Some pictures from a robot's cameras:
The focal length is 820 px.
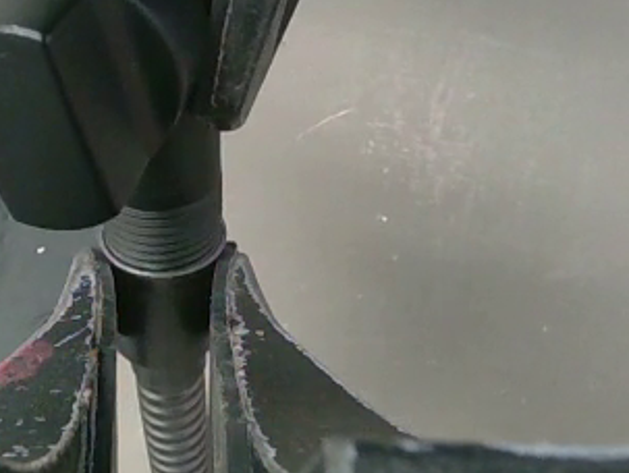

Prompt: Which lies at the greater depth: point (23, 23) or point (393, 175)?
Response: It's point (393, 175).

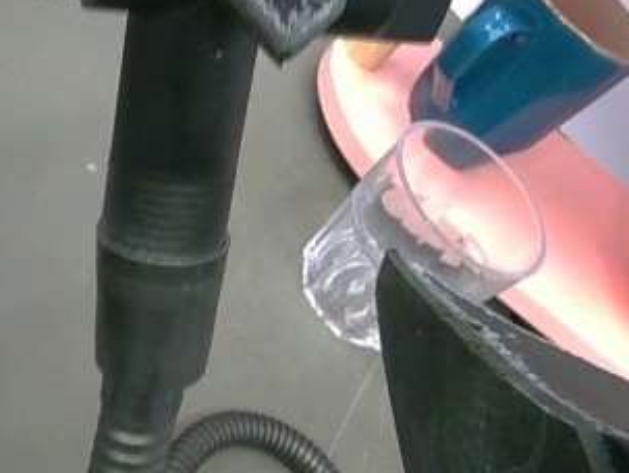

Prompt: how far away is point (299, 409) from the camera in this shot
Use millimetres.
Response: Close to 367 millimeters.

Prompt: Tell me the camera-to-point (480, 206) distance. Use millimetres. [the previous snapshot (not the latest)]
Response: Depth: 336 millimeters.

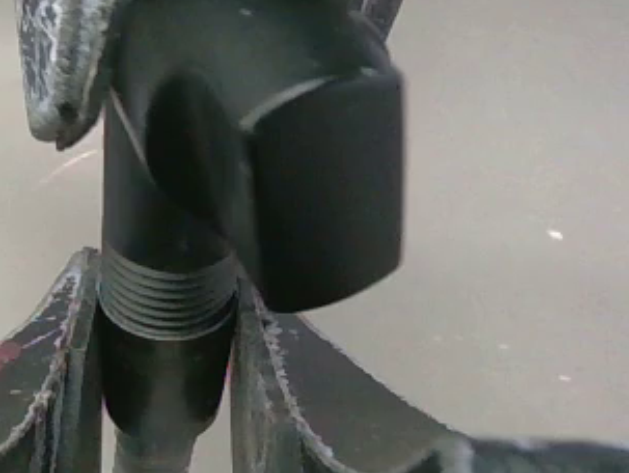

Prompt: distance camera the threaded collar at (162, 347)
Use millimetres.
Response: The threaded collar at (162, 347) sits about 117 millimeters away.

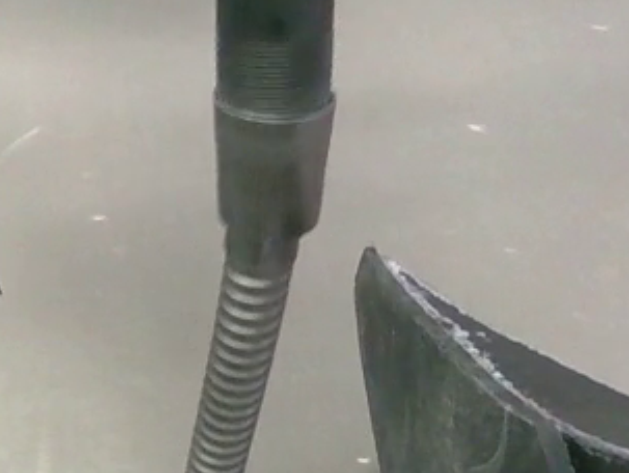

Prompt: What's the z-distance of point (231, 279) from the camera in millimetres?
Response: Around 158 millimeters.

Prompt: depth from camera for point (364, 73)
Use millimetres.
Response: Maybe 402 millimeters.

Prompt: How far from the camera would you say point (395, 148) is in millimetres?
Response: Close to 387 millimeters.

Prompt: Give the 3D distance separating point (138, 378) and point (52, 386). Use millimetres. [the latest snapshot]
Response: 33 millimeters or so.

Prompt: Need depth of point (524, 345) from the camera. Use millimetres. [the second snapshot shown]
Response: Its depth is about 110 millimeters.

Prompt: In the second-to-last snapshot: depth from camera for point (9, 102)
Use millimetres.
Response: The camera is 332 millimeters from point (9, 102).

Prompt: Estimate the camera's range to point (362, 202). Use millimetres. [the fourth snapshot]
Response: 371 millimeters, roughly.

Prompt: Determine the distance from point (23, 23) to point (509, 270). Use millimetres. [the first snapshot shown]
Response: Best guess: 276 millimeters.

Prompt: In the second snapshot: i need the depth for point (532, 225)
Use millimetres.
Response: About 393 millimeters from the camera.

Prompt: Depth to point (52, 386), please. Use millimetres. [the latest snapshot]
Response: Somewhere near 305 millimeters.

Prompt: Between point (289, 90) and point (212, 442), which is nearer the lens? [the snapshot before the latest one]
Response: Point (289, 90) is closer.

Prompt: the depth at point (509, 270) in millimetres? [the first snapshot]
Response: Around 326 millimeters.

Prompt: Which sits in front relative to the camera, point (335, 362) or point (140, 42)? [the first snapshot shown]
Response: Point (140, 42) is closer to the camera.

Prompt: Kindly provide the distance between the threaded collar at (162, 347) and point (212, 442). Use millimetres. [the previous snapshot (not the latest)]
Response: About 199 millimeters.

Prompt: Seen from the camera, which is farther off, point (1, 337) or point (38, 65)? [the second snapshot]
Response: Point (38, 65) is the farther one.

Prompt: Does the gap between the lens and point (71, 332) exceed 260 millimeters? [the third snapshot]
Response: no

